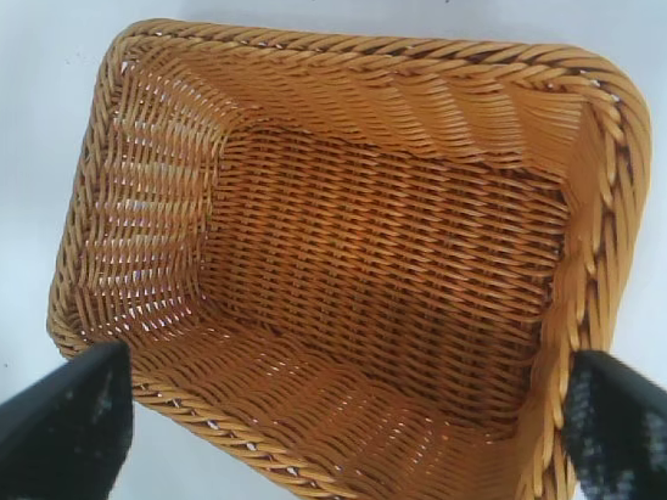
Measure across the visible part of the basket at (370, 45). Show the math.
Real size ≈ 18.2 cm
Opposite edges: (293, 493), (393, 38)
Size in the image = √((393 − 293)² + (493 − 38)²) = 466 px
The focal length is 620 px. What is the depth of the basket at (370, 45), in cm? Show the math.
Distance from the camera = focal length × real size / size in the image = 620 × 18.2 / 466 = 24.2 cm
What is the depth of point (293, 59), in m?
0.273
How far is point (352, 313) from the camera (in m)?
0.335
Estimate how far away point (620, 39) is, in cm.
28.2
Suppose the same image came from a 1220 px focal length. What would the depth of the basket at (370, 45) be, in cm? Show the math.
Distance from the camera = focal length × real size / size in the image = 1220 × 18.2 / 466 = 47.6 cm
